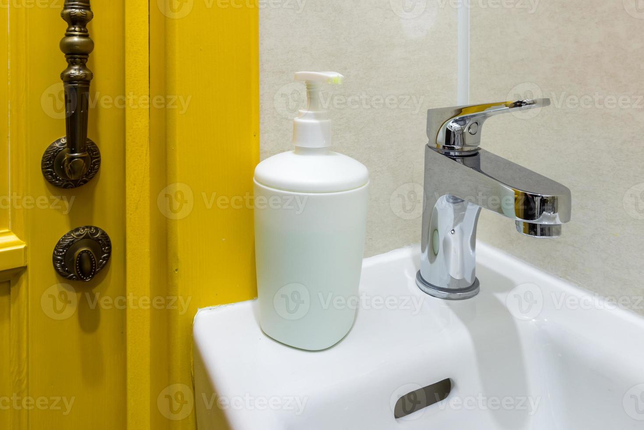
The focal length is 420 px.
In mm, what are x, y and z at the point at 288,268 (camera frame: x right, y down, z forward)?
(-29, 46, 360)

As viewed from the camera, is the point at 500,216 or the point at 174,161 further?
the point at 500,216

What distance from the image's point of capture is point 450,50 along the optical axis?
54 cm

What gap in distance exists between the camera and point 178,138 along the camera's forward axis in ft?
1.30

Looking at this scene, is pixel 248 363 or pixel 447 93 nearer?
pixel 248 363

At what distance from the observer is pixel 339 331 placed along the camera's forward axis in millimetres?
386

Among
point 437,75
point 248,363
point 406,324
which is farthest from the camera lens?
point 437,75

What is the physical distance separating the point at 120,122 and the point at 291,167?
0.20 meters

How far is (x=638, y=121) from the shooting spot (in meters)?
0.39

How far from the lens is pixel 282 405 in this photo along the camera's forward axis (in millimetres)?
323

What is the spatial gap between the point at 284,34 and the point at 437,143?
0.19 metres

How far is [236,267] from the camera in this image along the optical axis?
0.44 meters

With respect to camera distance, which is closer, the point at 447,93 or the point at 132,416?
the point at 132,416

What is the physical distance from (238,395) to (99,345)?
21cm

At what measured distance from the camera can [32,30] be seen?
1.25 feet

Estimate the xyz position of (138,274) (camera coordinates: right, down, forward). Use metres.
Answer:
(-0.19, 0.06, 0.42)

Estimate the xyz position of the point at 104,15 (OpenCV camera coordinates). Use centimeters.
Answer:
(-21, -19, 40)

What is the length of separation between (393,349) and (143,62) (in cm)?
36

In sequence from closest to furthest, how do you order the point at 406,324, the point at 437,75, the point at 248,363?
the point at 248,363
the point at 406,324
the point at 437,75

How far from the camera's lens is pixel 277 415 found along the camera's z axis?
32 centimetres

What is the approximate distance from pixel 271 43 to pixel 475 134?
23 centimetres

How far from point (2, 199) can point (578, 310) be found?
59cm

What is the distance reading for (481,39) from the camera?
1.73 ft
